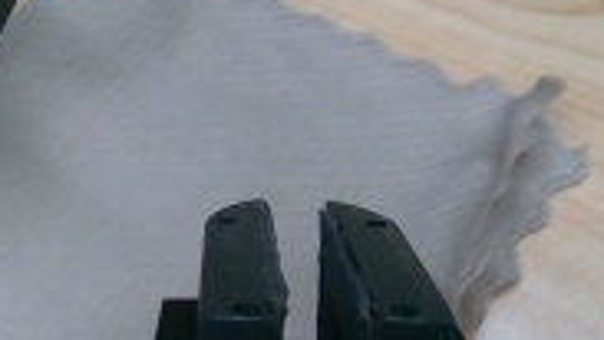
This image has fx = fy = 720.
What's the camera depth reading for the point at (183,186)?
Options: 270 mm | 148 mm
148 mm
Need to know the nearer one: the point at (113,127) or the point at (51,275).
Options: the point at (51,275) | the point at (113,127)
the point at (51,275)
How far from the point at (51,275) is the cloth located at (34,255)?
6 mm
